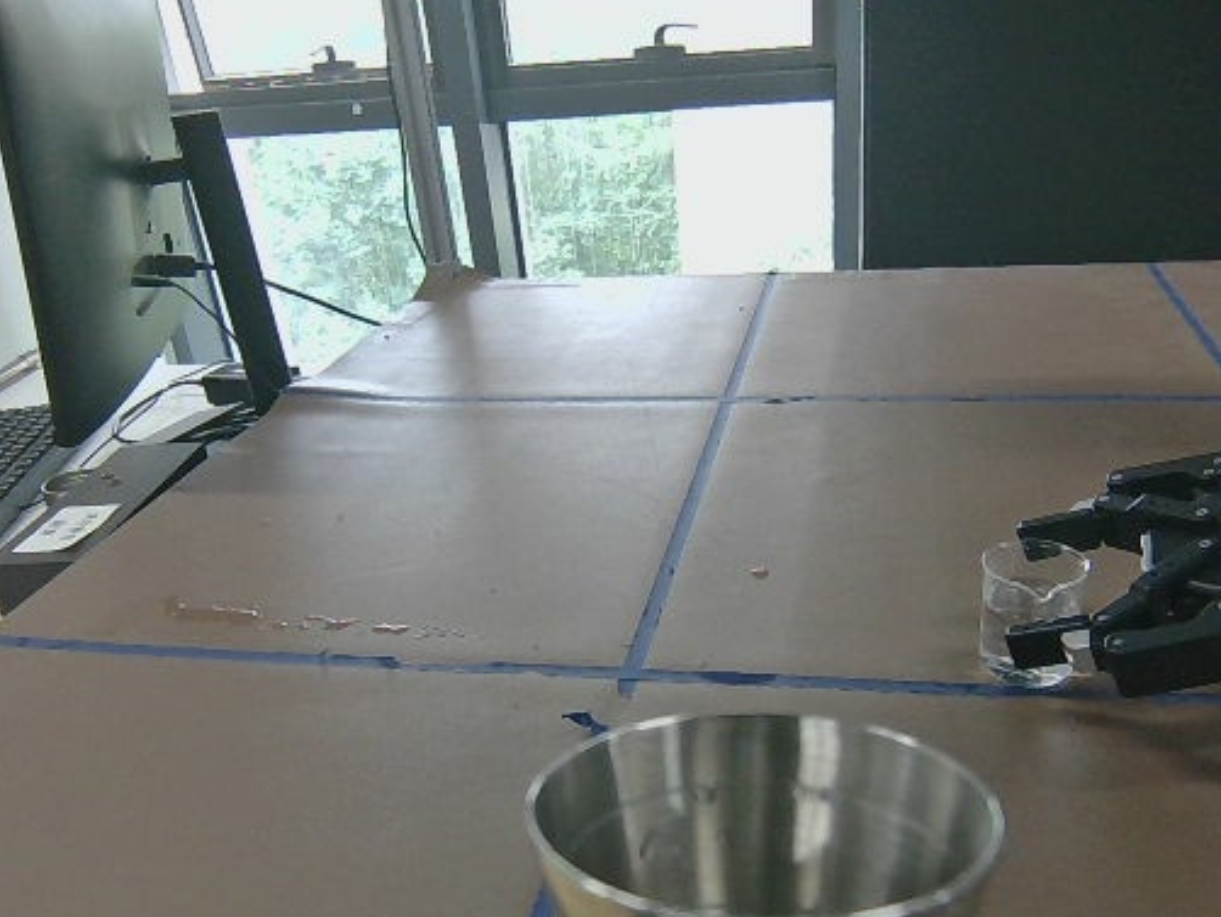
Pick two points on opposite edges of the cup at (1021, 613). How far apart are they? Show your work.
True span: about 4.5 cm
Endpoints: (982, 612), (1077, 615)
Span in pixels = sqrt((1077 - 982)^2 + (615 - 612)^2) = 95 px
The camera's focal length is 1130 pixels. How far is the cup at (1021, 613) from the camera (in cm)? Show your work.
Distance = focal length * true span / span in pixels = 1130 * 4.5 / 95 = 53.5 cm
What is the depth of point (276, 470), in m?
0.87
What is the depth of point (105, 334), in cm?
89.2
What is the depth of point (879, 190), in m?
1.59
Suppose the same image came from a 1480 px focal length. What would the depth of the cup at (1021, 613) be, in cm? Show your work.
Distance = focal length * true span / span in pixels = 1480 * 4.5 / 95 = 70.1 cm
